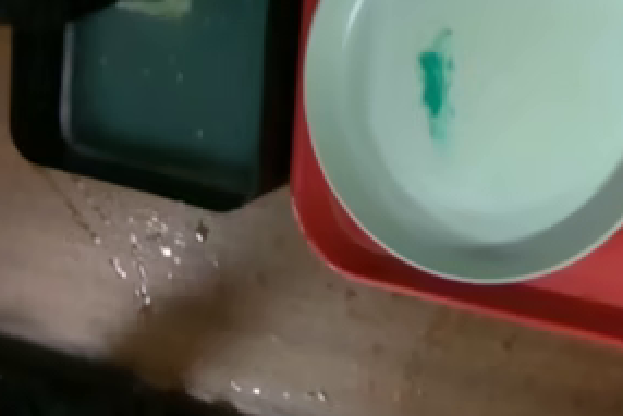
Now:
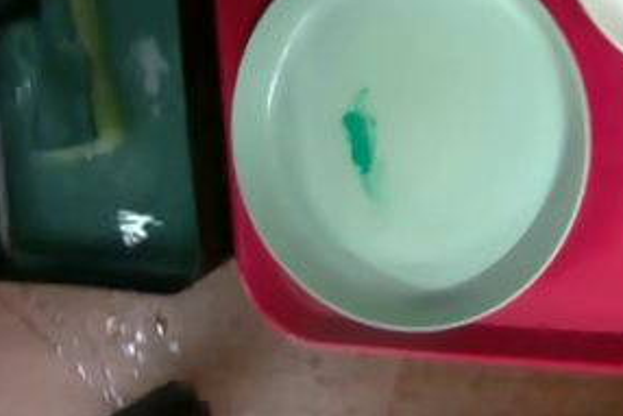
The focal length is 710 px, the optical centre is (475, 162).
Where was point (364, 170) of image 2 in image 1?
[433, 113]
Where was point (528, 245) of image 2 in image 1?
[588, 214]
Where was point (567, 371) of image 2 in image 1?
[604, 346]
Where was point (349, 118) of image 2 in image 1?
[426, 58]
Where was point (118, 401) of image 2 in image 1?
[147, 299]
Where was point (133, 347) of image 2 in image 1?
[172, 250]
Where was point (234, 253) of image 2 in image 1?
[289, 174]
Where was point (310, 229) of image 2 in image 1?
[368, 162]
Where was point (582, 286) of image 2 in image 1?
out of view
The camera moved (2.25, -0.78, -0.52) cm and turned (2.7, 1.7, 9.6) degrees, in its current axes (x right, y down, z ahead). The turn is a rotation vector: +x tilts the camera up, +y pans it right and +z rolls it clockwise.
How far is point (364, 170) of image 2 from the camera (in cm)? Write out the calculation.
Same point in image 1: (433, 113)
Lens distortion: small
Without the rotation = (433, 113) rotated by (-2.7, -1.7, -9.6) degrees = (407, 156)
Disparity in x = 407 - 364 = 43 px
Pixels from centre = 407 - 475 = -68 px
Depth = (focal length * move right - pixels from centre * move ahead) / disparity = (710 * 2.25 - (-68) * (-0.52)) / 43 = (1597.5 - 35.36) / 43 = 1562.14 / 43 = 36.3 cm
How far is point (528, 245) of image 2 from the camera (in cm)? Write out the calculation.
Same point in image 1: (588, 214)
Lens distortion: small
Without the rotation = (588, 214) rotated by (-2.7, -1.7, -9.6) degrees = (577, 229)
Disparity in x = 577 - 528 = 49 px
Pixels from centre = 577 - 475 = 102 px
Depth = (focal length * move right - pixels from centre * move ahead) / disparity = (710 * 2.25 - 102 * (-0.52)) / 49 = (1597.5 - (-53.04)) / 49 = 1650.54 / 49 = 33.7 cm
